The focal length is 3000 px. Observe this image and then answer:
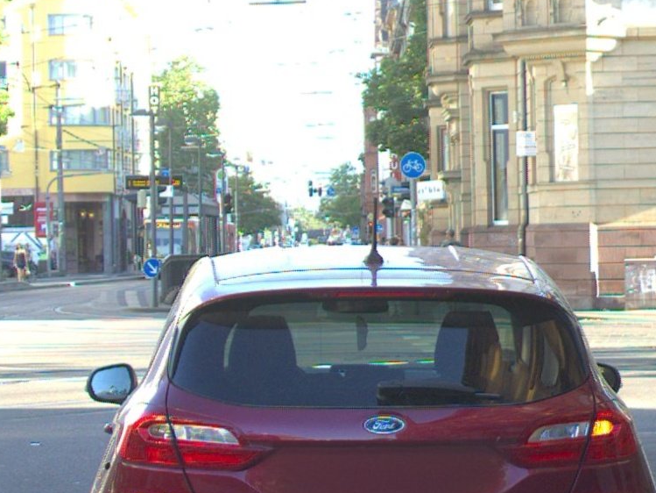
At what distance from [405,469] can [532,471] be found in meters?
0.35

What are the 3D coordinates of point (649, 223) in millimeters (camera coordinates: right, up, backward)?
(6310, 462, -58751)

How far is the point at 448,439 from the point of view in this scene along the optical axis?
26.9 feet

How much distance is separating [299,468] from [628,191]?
51.0m

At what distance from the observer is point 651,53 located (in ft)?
193

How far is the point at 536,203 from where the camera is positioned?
6528cm

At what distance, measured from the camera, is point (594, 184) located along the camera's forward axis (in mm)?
59218

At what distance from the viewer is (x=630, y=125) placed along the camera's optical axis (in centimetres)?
5882

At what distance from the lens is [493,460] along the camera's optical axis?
818 centimetres

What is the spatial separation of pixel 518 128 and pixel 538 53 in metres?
6.30

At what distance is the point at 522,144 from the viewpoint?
2602 inches

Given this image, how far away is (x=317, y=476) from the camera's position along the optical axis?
8.23 metres

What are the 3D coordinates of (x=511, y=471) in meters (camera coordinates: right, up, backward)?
(0.50, -0.61, -8.21)

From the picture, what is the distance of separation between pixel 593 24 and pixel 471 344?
50725 mm

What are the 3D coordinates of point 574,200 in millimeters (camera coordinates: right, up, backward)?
(4900, 919, -59670)

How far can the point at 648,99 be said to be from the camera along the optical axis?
58781mm
